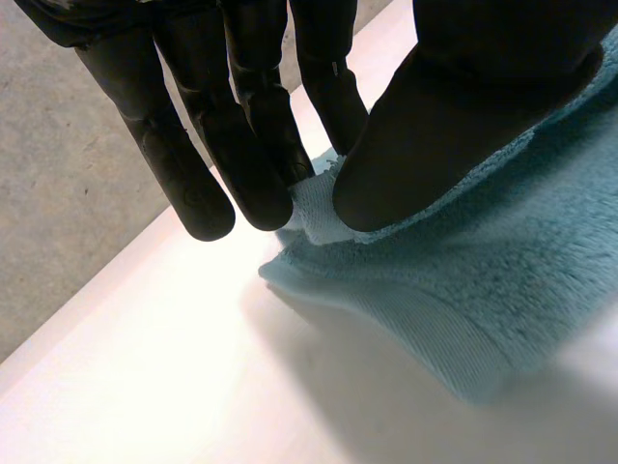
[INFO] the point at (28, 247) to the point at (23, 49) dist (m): 0.271
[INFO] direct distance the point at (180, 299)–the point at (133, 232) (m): 0.312
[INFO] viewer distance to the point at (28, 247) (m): 0.548
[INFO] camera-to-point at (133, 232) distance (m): 0.611
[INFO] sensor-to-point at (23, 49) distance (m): 0.500
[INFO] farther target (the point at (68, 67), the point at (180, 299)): point at (68, 67)
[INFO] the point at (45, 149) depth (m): 0.533
